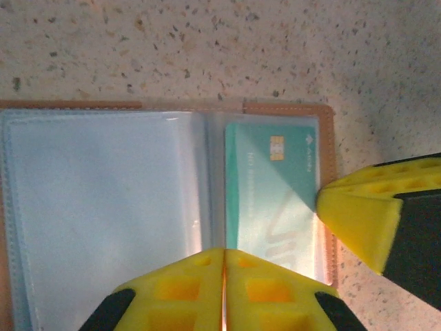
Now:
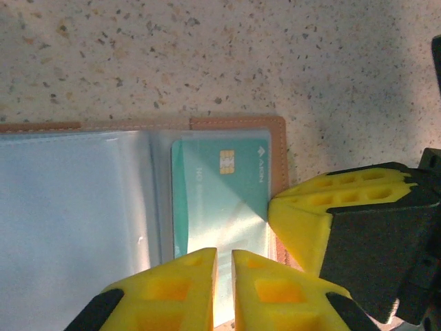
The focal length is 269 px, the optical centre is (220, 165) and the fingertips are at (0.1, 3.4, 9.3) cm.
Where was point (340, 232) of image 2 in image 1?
[411, 218]
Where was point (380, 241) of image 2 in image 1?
out of view
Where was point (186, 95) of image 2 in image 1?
[246, 88]
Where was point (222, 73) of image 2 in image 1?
[279, 67]
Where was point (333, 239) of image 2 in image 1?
[402, 226]
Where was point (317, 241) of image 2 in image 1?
[382, 228]
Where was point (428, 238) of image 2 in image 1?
out of view
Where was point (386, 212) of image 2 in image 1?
out of view
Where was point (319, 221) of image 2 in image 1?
[386, 207]
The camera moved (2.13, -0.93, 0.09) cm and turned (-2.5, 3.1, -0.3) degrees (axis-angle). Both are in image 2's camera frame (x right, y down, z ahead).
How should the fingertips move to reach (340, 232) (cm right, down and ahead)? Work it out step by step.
In image 1: (411, 218)
Lens distortion: small
With the camera's turn undone = (411, 218) rotated by (2.5, -3.1, 0.3) degrees = (388, 205)
Disparity in x = 388 − 340 = 48 px
Pixels from centre = 388 − 220 = 168 px
Depth = (focal length × move right − pixels from centre × move ahead) / disparity = (269 × 2.13 − 168 × 0.09) / 48 = (572.97 − 15.12) / 48 = 557.85 / 48 = 11.6 cm
Right of the camera = (x − centre x) × depth / focal length = (340 − 220) × 11.6 / 269 = 5.2 cm
Down from the camera = (y − centre y) × depth / focal length = (232 − 165) × 11.6 / 269 = 2.9 cm
From the fingertips = (right, down, depth) − fingertips = (5.2, 2.9, 11.6) − (0.1, 3.4, 9.3) = (5.1, -0.5, 2.3) cm
Would the fingertips close on that exact spot? no
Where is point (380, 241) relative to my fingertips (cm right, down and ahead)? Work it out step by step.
In image 1: out of view, so can't triangulate
Depth by eye ≈ 10.5 cm
Right of the camera = (x − centre x) × depth / focal length = (380 − 220) × 10.5 / 269 = 6.2 cm
Down from the camera = (y − centre y) × depth / focal length = (241 − 165) × 10.5 / 269 = 3.0 cm
From the fingertips = (right, down, depth) − fingertips = (6.2, 3.0, 10.5) − (0.1, 3.4, 9.3) = (6.1, -0.4, 1.2) cm
Would the fingertips close on that exact spot? no
